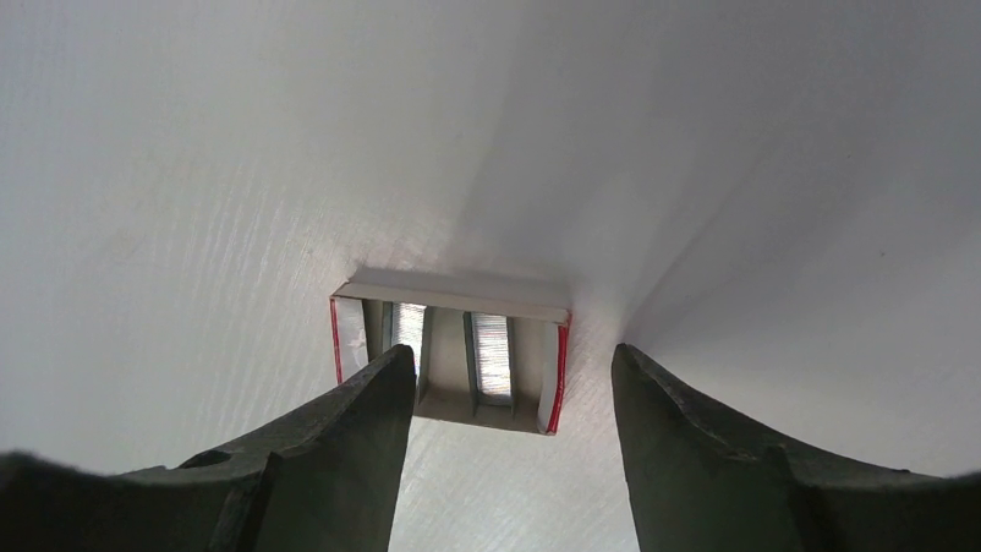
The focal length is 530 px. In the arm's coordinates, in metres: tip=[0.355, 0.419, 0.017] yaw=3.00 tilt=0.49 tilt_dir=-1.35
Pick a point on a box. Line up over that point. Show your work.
Box: at (482, 324)
Going straight down, the gripper lands at: (514, 348)
Gap right in the image ≈ -0.010 m
Gap up in the image ≈ 0.006 m
Image right, in the arm's axes = (cos(yaw), sin(yaw)) = (cos(3.00), sin(3.00)) = (-0.990, 0.141)
Image up, in the arm's axes = (-sin(yaw), cos(yaw)) = (-0.141, -0.990)
Move = gap right × image right + gap up × image up = -0.010 × (-0.990, 0.141) + 0.006 × (-0.141, -0.990) = (0.009, -0.007) m
New position = tip + move = (0.355, 0.419) + (0.009, -0.007) = (0.364, 0.412) m
Distance to move = √(0.009² + (-0.007)²) = 0.011 m
Already lined up (within 0.02 m)? 0.011 < 0.02, so yes
